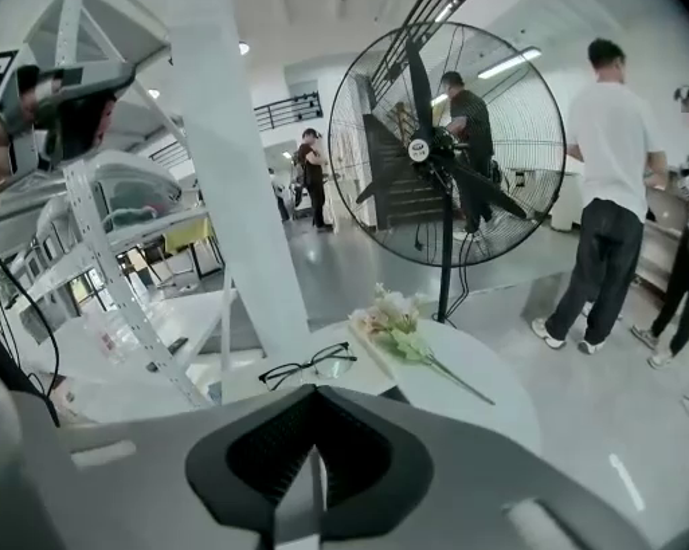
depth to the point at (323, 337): 13.5 inches
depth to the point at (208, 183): 24.0 inches
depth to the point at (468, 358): 13.3 inches
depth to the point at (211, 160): 22.9 inches
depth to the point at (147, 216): 15.9 inches
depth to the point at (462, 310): 43.1 inches
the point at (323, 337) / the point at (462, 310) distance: 41.2 inches
